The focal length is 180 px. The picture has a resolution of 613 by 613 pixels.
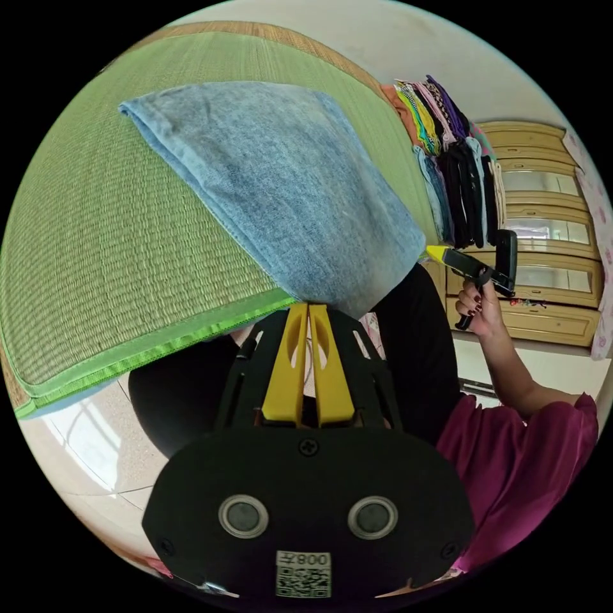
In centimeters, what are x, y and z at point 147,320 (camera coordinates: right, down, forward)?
(-26.4, 1.1, 22.4)

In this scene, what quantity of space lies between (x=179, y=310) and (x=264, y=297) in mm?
163

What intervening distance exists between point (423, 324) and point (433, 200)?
921 millimetres

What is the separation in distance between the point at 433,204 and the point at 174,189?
4.658 ft

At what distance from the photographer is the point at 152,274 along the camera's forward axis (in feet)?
0.735

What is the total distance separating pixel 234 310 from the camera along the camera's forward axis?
0.321 metres

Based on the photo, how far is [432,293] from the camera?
0.736 metres

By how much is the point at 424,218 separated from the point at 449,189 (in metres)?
0.346

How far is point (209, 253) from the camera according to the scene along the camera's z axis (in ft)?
0.917

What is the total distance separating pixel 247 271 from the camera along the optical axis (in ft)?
1.067

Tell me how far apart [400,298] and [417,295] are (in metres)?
0.081

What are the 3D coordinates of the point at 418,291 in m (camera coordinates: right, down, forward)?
(0.512, -0.103, 0.747)

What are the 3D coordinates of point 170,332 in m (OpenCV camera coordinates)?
(-0.236, 0.032, 0.252)

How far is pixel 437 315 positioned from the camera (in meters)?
0.695

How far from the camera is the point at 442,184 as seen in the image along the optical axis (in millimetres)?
819

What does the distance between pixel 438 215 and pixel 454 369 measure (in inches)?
40.36

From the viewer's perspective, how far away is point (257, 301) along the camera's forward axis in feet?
1.130

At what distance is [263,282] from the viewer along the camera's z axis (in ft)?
1.137
